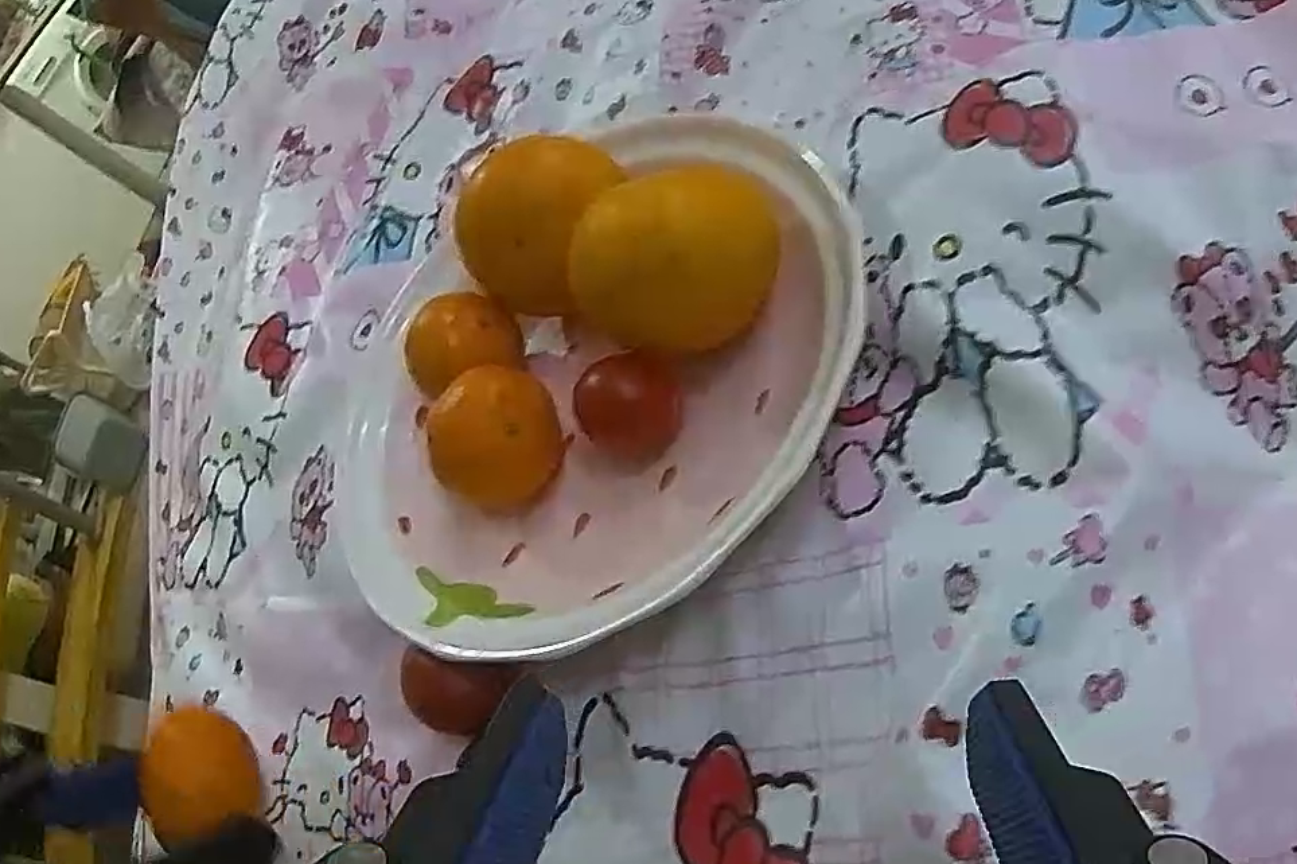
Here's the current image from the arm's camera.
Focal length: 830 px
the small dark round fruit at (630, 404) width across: 3.4cm.
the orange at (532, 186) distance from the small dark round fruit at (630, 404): 8.3cm.
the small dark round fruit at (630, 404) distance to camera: 23.4cm.
